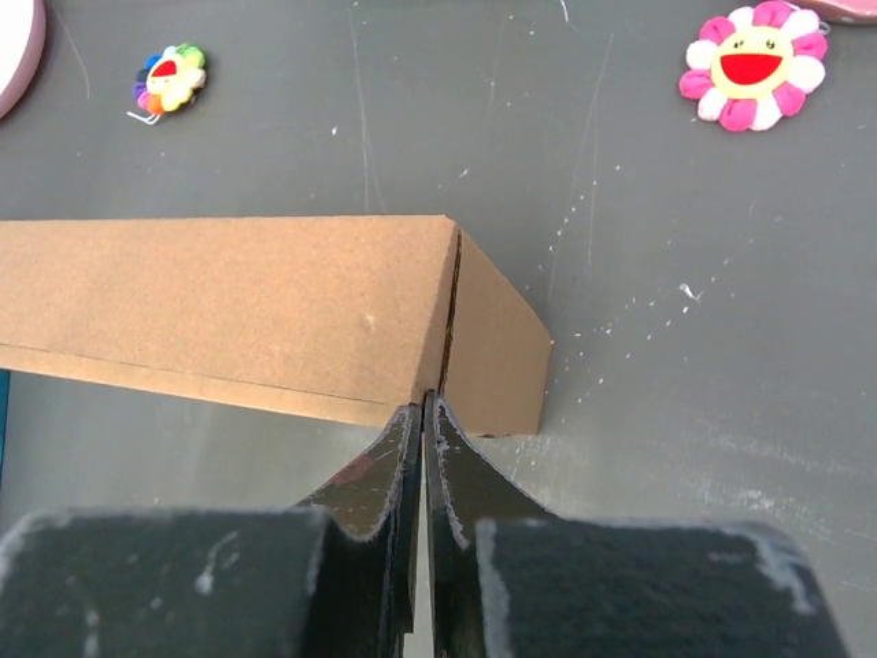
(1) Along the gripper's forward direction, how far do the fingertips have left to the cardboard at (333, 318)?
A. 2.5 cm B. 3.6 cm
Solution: A.
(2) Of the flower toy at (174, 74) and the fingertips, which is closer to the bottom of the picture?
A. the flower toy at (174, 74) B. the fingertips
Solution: B.
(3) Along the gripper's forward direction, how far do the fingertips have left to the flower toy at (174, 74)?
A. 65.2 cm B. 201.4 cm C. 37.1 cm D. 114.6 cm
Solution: C.
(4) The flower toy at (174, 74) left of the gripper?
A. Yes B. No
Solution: A.
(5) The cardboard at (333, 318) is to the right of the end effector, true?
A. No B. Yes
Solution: A.
